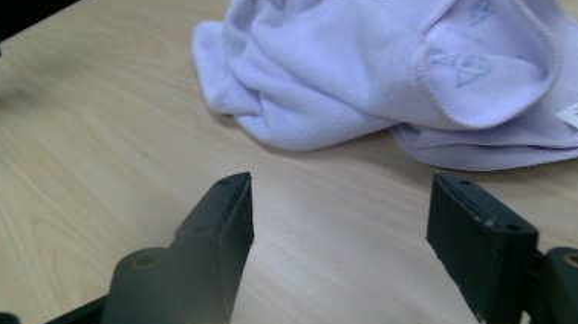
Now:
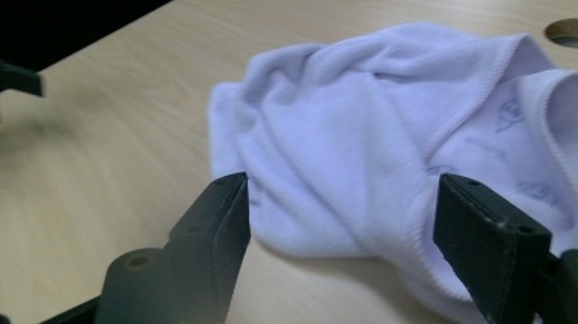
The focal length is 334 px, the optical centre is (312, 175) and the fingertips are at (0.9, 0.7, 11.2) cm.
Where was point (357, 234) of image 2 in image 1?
[362, 107]
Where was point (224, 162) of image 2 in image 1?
[217, 88]
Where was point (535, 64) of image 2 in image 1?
out of view
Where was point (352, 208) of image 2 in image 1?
[355, 88]
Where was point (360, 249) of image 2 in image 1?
[367, 118]
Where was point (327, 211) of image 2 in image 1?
[330, 98]
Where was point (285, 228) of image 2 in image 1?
[289, 123]
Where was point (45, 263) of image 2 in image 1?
[40, 203]
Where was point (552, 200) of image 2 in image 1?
[527, 60]
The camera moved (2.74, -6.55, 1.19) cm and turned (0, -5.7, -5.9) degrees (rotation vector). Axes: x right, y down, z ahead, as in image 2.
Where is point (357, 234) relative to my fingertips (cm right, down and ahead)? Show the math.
In image 1: (362, 107)
Lens distortion: small
Corrected for the turn = (362, 107) rotated by (0, 5.7, 5.9) degrees = (403, 113)
Shift in y = 113 − 234 = -121 px
Pixels from centre = 113 − 175 = -62 px
Depth = (focal length × move down − pixels from centre × move ahead) / shift = (334 × (-6.55) − (-62) × 1.19) / (-121) = (-2187.7 − (-73.78)) / (-121) = -2113.92 / (-121) = 17.5 cm
Right of the camera = (x − centre x) × depth / focal length = (357 − 312) × 17.5 / 334 = 2.4 cm
Down from the camera = (y − centre y) × depth / focal length = (234 − 175) × 17.5 / 334 = 3.1 cm
From the fingertips = (right, down, depth) − fingertips = (2.4, 3.1, 17.5) − (0.9, 0.7, 11.2) = (1.5, 2.4, 6.3) cm
Is that point where the fingertips would close? no
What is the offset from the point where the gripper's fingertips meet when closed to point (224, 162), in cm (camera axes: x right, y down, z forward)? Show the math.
In image 1: (217, 88)
Lens distortion: small
Corrected for the turn = (217, 88) rotated by (0, 5.7, 5.9) degrees = (261, 82)
Shift in y = 82 − 162 = -80 px
Pixels from centre = 82 − 175 = -93 px
Depth = (focal length × move down − pixels from centre × move ahead) / shift = (334 × (-6.55) − (-93) × 1.19) / (-80) = (-2187.7 − (-110.67)) / (-80) = -2077.03 / (-80) = 26.0 cm
Right of the camera = (x − centre x) × depth / focal length = (224 − 312) × 26.0 / 334 = -6.9 cm
Down from the camera = (y − centre y) × depth / focal length = (162 − 175) × 26.0 / 334 = -1.0 cm
From the fingertips = (right, down, depth) − fingertips = (-6.9, -1.0, 26.0) − (0.9, 0.7, 11.2) = (-7.8, -1.7, 14.8) cm
Is that point where the fingertips would close? no
